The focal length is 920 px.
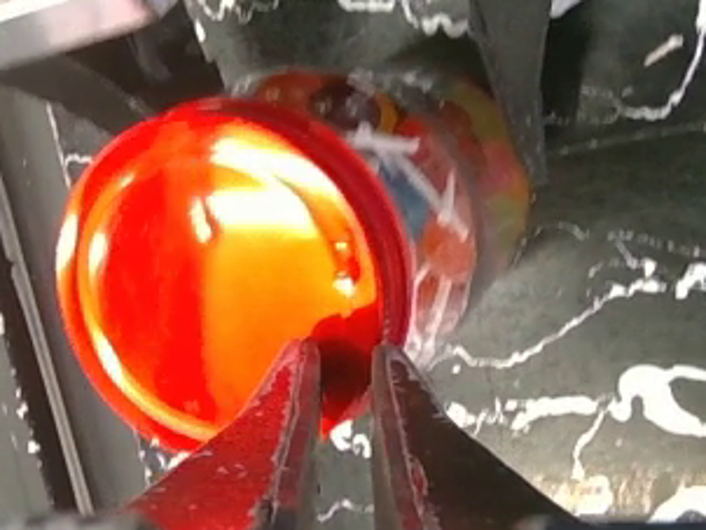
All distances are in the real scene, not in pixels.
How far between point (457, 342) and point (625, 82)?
0.092 metres

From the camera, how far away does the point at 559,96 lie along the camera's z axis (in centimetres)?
26.0

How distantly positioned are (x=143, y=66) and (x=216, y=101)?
0.057 m

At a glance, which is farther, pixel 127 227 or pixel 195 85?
pixel 195 85

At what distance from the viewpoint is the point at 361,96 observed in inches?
7.35

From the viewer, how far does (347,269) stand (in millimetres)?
154

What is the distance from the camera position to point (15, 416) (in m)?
0.347

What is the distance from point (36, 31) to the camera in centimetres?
13.3

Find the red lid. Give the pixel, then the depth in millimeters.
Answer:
(218, 269), 165 millimeters

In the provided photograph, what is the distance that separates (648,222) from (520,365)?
5.8 cm

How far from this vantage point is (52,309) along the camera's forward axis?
339 millimetres

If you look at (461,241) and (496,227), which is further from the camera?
(496,227)

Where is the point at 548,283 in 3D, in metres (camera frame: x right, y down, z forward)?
(0.058, 0.005, 0.273)

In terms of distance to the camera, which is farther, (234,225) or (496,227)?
(496,227)

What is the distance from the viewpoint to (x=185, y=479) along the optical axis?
9.1cm

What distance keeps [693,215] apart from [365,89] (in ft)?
0.377

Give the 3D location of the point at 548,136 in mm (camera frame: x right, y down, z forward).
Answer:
(56, -37, 264)

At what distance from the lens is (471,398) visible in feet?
0.945
